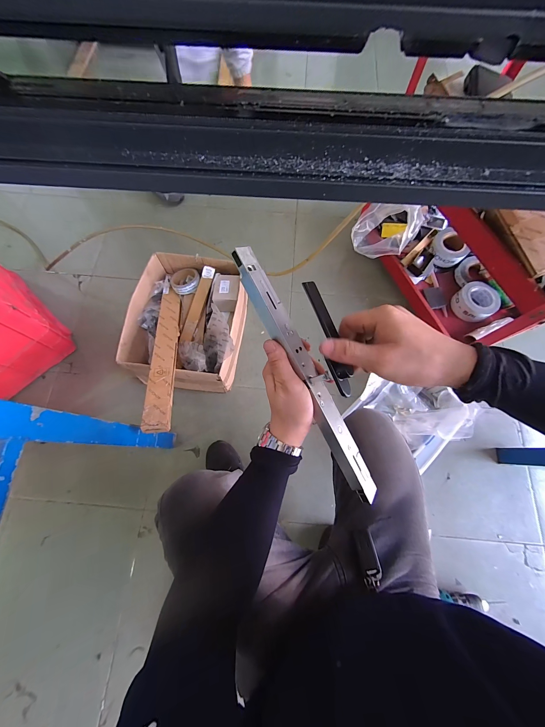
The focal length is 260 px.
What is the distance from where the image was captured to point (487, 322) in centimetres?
94.5

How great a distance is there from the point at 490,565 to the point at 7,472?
1.179 m

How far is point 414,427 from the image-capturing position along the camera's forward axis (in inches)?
33.45

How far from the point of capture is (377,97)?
12.5 cm

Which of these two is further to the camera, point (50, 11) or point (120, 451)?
point (120, 451)

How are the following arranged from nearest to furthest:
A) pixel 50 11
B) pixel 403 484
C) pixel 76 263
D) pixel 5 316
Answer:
pixel 50 11
pixel 403 484
pixel 5 316
pixel 76 263

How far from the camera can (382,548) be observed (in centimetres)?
46.0

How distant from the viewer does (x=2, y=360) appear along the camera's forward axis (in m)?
0.759

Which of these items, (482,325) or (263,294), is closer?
(263,294)

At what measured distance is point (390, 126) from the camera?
0.122 metres

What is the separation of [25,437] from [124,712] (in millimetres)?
331

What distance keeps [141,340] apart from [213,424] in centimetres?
37.0

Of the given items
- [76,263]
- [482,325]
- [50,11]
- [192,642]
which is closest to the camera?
[50,11]

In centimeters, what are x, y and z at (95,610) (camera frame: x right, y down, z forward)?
(-52.2, 72.7, 77.2)

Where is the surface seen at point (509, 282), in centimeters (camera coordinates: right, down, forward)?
(57.0, -19.5, 63.1)

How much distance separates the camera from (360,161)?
13.8 cm

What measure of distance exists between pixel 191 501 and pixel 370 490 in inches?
9.62

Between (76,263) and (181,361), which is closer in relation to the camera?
(181,361)

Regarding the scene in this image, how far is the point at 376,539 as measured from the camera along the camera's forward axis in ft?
1.535

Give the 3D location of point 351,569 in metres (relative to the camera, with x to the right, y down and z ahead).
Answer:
(0.133, 0.345, 0.439)

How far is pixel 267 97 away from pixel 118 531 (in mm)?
1069

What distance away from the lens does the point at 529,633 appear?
0.727 metres

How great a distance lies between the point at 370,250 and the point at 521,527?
1.026 metres
